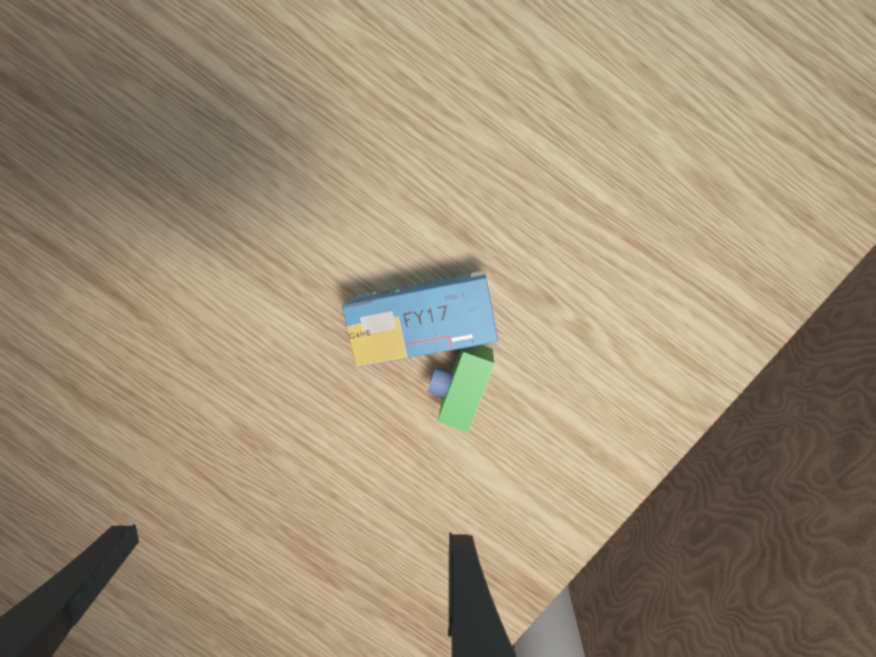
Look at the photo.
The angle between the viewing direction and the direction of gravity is 11°.
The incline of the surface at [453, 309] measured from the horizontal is 0°.
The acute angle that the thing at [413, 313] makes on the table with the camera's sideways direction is 12°.
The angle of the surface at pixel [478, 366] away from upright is 89°.
